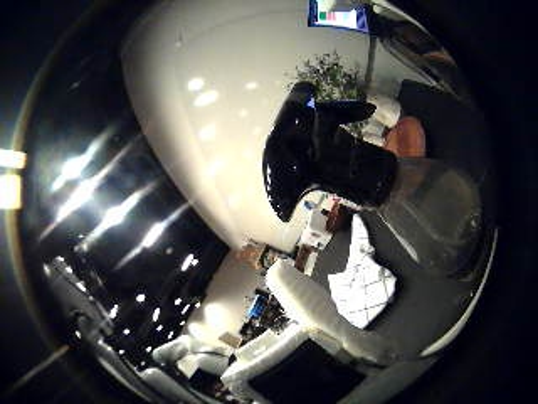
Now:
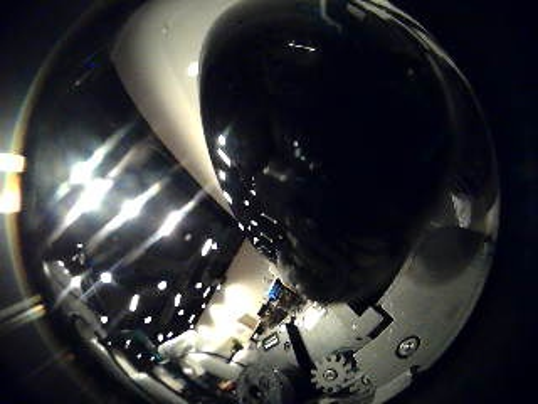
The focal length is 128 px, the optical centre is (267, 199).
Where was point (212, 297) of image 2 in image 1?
[191, 314]
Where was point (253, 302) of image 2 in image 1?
[233, 321]
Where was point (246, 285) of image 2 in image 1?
[226, 303]
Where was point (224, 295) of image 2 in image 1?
[204, 313]
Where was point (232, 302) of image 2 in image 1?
[212, 320]
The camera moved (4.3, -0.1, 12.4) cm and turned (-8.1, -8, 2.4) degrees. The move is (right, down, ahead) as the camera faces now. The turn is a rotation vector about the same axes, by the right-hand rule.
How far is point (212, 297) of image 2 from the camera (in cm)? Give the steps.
Same point in image 1: (191, 314)
Lens distortion: too large to triangulate
Depth by eye ≈ 469.2 cm
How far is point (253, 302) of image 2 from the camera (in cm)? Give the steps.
Same point in image 1: (233, 321)
Lens distortion: too large to triangulate
Depth by eye ≈ 425.2 cm
